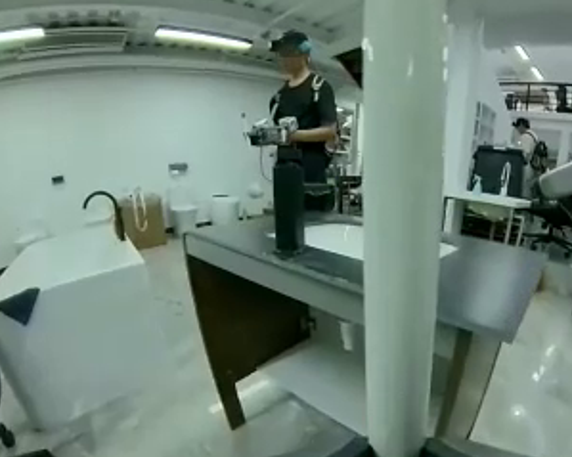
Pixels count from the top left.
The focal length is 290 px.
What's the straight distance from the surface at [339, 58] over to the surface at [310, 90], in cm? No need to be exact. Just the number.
322
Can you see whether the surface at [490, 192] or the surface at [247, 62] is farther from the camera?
surface at [247, 62]
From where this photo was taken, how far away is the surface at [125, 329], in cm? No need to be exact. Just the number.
122
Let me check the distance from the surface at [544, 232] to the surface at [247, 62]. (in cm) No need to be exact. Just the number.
487
